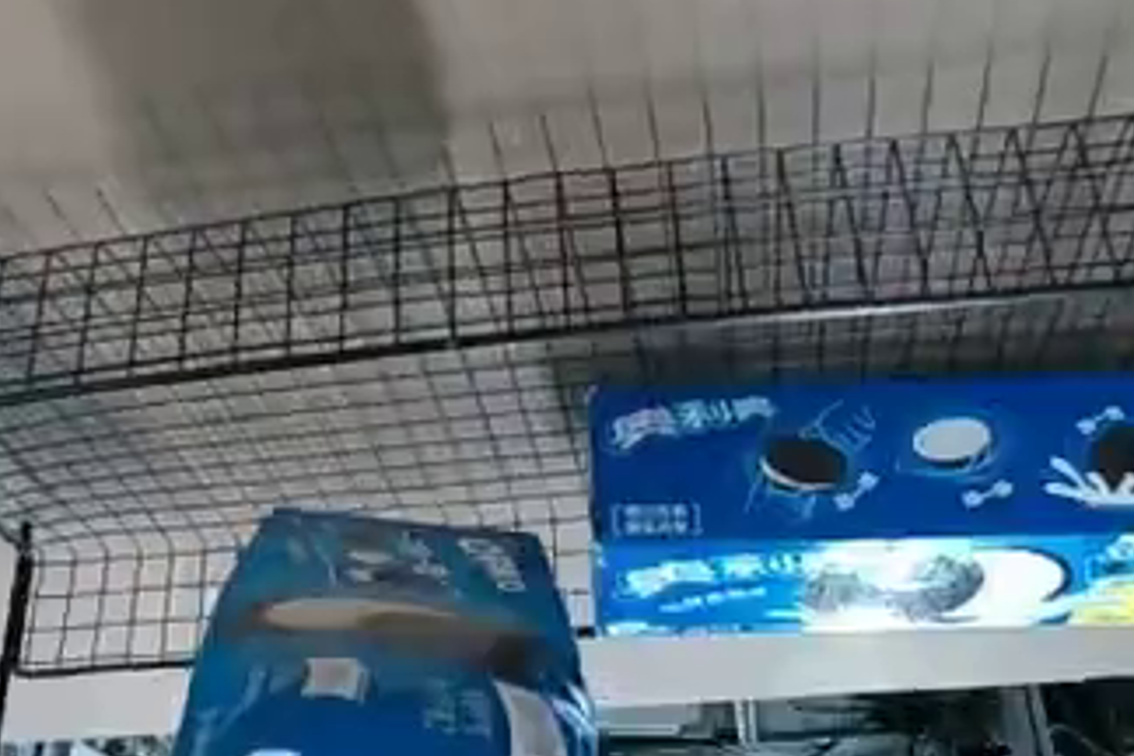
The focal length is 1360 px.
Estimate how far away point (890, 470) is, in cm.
37.4
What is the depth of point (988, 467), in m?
0.37
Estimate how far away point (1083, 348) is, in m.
0.39
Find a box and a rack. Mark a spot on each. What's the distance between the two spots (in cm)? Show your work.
Box: at (1041, 498), depth ≈ 36.5 cm
Rack: at (1023, 253), depth ≈ 35.8 cm
Offset across the image ≈ 6.6 cm
Depth offset = 36.5 − 35.8 = 0.7 cm
Straight-line distance = √(offset across the image² + depth offset²) = √(6.6² + 0.7²) = 6.6 cm
